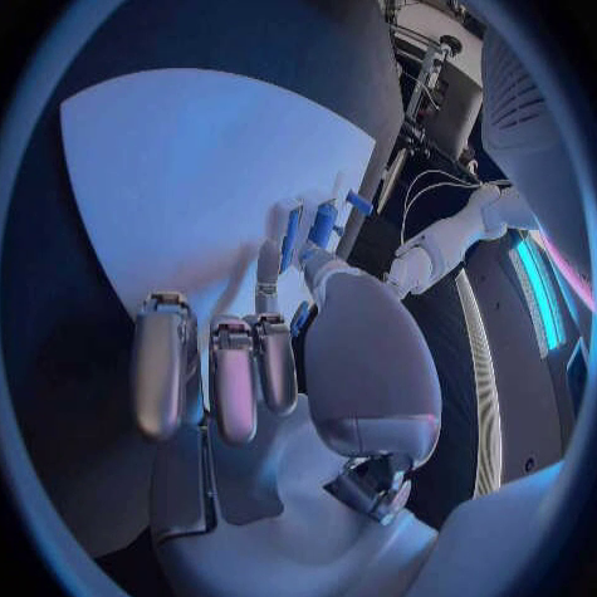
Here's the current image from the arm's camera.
the spot at pixel (313, 148) compared to the spot at pixel (199, 244), nearer: The spot at pixel (199, 244)
estimated depth of the larger blue block located at (290, 231): 138 mm
farther item, the spot at pixel (339, 169) vs the spot at pixel (274, 176): The spot at pixel (339, 169)
the spot at pixel (240, 230) z distance from camera: 104 mm
